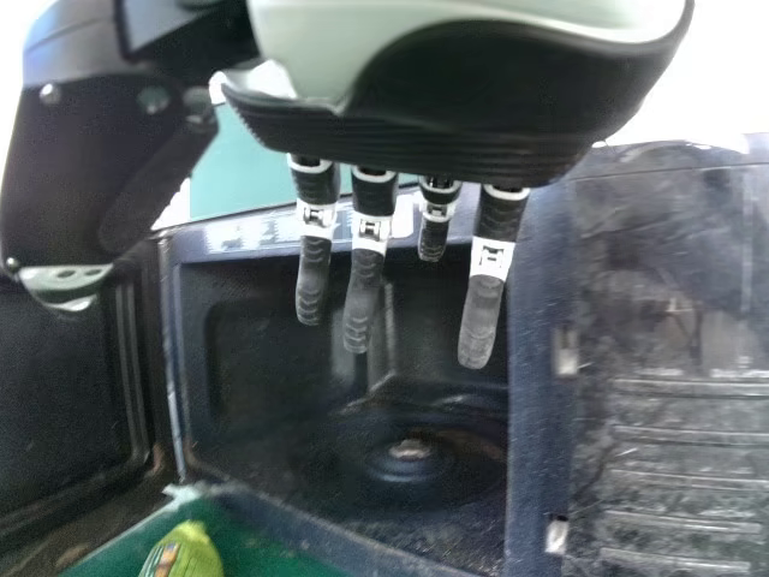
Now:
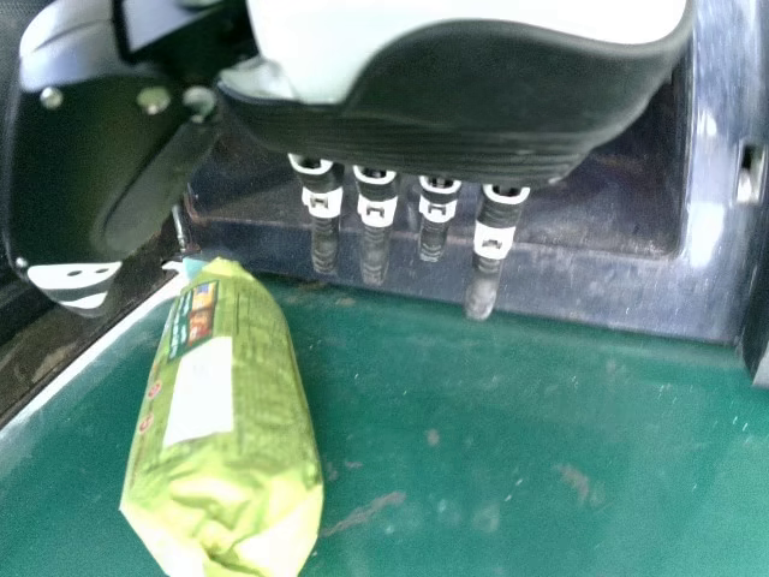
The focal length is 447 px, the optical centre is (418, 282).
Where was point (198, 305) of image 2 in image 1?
[164, 560]
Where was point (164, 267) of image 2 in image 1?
[164, 490]
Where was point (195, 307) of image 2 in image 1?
[162, 560]
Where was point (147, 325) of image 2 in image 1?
[141, 538]
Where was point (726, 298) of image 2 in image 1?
out of view
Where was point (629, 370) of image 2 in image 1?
out of view
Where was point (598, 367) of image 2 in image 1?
out of view
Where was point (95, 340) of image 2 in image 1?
[103, 542]
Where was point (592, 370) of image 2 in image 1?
out of view
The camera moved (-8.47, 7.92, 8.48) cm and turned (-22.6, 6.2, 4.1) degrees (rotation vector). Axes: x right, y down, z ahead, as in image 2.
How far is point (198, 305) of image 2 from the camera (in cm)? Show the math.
Same point in image 1: (164, 560)
Lens distortion: too large to triangulate
Depth by eye ≈ 16.3 cm
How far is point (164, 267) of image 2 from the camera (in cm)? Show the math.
Same point in image 1: (164, 490)
Lens distortion: too large to triangulate
Depth by eye ≈ 28.8 cm
